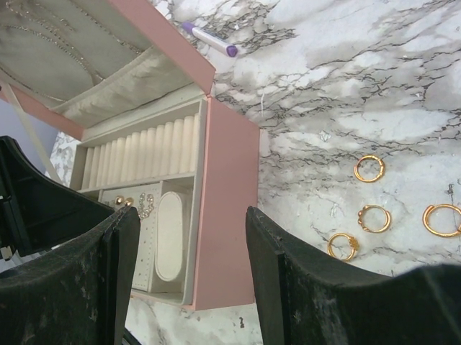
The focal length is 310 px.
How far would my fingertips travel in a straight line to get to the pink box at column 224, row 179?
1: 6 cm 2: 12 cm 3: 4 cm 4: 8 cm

2: 12 cm

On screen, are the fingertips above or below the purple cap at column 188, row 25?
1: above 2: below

2: below

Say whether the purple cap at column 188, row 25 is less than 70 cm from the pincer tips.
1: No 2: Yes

2: Yes

